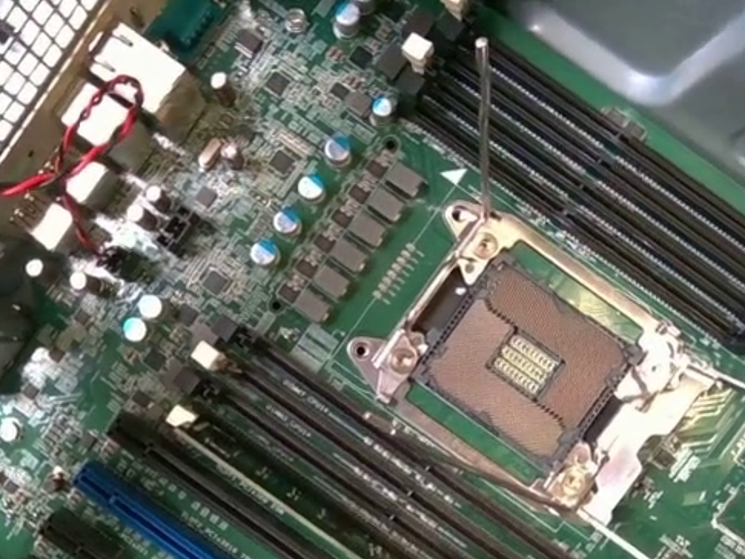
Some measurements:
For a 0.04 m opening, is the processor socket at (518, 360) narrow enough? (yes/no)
no

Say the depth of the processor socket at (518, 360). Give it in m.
0.203

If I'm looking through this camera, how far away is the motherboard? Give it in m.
0.205

